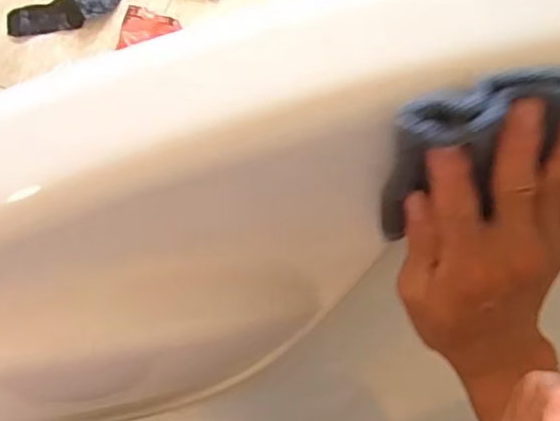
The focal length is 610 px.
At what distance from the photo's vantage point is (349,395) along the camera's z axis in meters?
0.62

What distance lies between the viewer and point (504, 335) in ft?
1.07

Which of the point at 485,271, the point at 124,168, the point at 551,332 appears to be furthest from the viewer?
the point at 551,332

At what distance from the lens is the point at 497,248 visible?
0.945ft

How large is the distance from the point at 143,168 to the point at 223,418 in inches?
15.80

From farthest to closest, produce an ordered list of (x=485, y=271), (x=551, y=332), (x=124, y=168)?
(x=551, y=332) > (x=485, y=271) > (x=124, y=168)

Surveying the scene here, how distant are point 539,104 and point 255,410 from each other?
46.3 centimetres

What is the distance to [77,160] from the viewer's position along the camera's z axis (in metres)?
0.26

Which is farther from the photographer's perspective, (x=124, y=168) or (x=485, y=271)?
(x=485, y=271)

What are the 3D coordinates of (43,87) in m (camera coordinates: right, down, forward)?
(-0.091, -0.049, 0.252)

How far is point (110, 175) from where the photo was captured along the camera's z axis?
0.867 feet

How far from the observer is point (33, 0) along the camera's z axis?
0.91 meters

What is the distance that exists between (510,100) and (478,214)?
0.07 meters

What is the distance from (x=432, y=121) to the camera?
0.739 feet

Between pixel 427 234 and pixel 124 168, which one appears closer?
pixel 124 168

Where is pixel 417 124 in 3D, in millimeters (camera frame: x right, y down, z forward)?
(53, -33, 226)

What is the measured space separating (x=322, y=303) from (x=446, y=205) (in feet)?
0.42

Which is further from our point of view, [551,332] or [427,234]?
[551,332]

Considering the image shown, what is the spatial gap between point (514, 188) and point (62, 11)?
0.79 metres

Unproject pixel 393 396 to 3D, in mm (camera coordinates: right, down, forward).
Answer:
(116, 186, 622)

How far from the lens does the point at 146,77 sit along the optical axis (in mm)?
244

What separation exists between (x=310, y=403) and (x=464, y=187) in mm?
410

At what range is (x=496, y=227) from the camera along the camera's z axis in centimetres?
28.4
